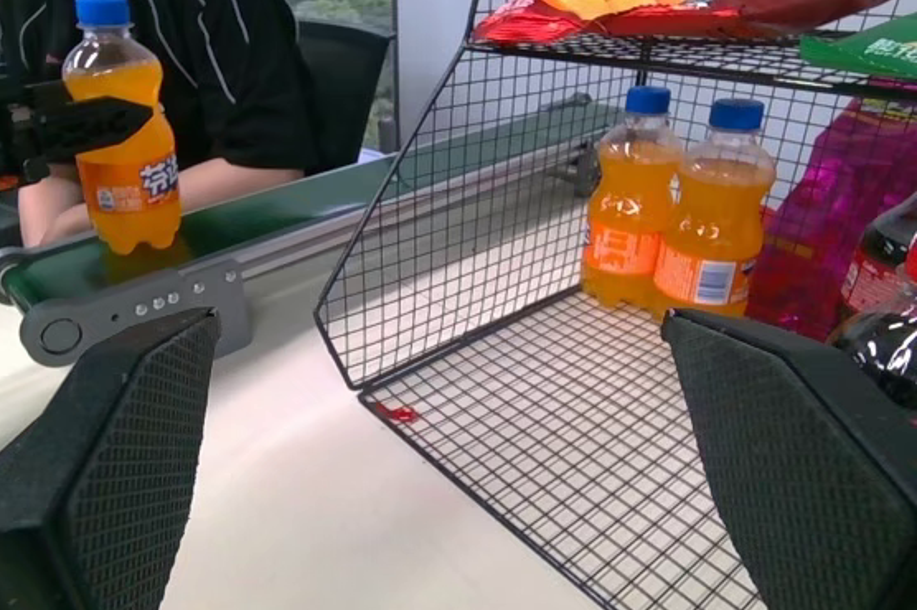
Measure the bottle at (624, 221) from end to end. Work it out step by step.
Real size ≈ 15.3 cm
Edge pixels: (605, 306), (656, 87)
Size in pixels = √((656 − 605)² + (306 − 87)²) = 225 px
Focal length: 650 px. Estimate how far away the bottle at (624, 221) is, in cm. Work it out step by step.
Distance = focal length × real size / size in pixels = 650 × 15.3 / 225 = 44.2 cm
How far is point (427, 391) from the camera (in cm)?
40.6
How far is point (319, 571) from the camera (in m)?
0.296
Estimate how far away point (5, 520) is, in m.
0.057
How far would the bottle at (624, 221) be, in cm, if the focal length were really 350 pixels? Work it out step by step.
Distance = focal length × real size / size in pixels = 350 × 15.3 / 225 = 23.8 cm
